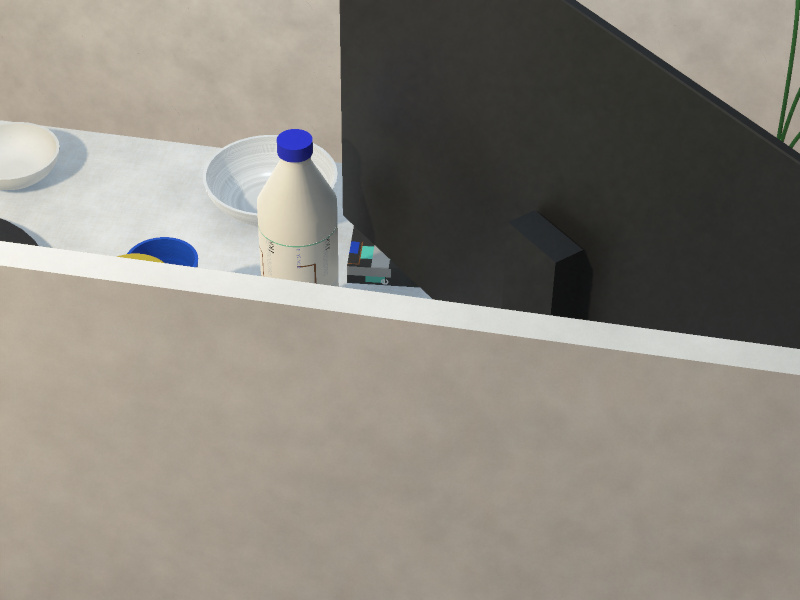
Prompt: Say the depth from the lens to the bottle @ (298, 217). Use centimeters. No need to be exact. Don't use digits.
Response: One hundred forty centimetres.

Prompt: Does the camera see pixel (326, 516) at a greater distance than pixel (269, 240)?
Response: Nope.

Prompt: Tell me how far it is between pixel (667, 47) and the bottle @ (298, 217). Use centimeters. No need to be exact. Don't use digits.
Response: Seventy-three centimetres.

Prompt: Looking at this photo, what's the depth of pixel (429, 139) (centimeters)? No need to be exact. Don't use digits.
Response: One hundred thirty-one centimetres.

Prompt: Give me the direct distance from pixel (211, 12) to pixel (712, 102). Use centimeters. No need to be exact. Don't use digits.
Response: One hundred sixteen centimetres.

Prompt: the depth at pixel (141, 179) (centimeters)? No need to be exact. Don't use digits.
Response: One hundred seventy centimetres.

